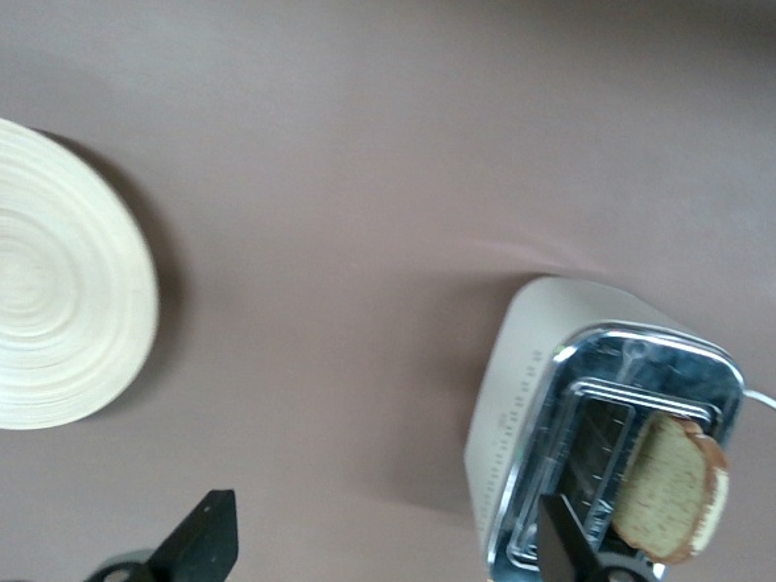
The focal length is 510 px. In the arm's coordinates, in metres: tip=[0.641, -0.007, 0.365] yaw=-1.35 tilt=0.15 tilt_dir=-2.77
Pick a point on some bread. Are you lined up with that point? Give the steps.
Bread: pixel (673, 494)
Where the gripper would land: (402, 282)
Offset right in the picture ≈ 0.192 m
Offset up in the picture ≈ -0.117 m
Picture right, in the arm's axes = (cos(yaw), sin(yaw)) = (cos(-1.35), sin(-1.35)) = (0.219, -0.976)
Picture up, in the arm's axes = (-sin(yaw), cos(yaw)) = (0.976, 0.219)
Move = offset right × picture right + offset up × picture up = 0.192 × (0.219, -0.976) + (-0.117) × (0.976, 0.219) = (-0.072, -0.213) m
Goal = tip + move = (0.641, -0.007) + (-0.072, -0.213) = (0.569, -0.220) m
Distance to move = √((-0.072)² + (-0.213)²) = 0.225 m
Lined up (within 0.02 m)? 0.225 ≥ 0.02, so no
